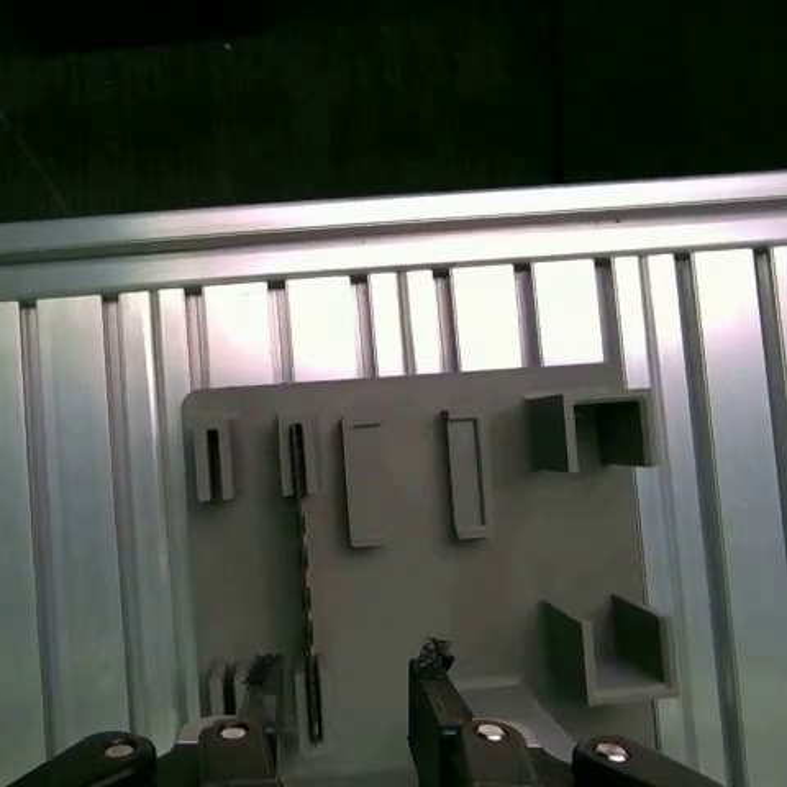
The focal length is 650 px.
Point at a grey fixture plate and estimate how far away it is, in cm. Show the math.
Pixel: (409, 564)
Opposite edges: (194, 588), (639, 557)
Size in the image = √((639 - 194)² + (588 - 557)²) = 446 px
True size ≈ 20.7 cm
Distance = focal length × true size / size in the image = 650 × 20.7 / 446 = 30.2 cm
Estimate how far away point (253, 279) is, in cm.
31.3
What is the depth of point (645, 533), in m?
0.307
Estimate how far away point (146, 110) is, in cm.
112.0
